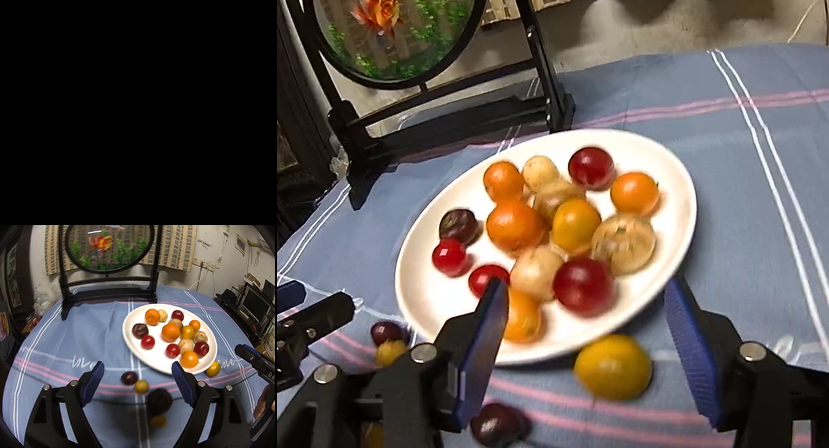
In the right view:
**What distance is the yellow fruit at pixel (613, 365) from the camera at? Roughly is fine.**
Around 17 centimetres

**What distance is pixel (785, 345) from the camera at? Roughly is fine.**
Around 16 centimetres

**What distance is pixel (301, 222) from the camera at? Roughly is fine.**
Around 163 centimetres

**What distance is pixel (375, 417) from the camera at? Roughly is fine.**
Around 7 centimetres

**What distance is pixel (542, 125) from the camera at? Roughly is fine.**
Around 48 centimetres

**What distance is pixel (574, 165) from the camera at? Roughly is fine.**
Around 31 centimetres

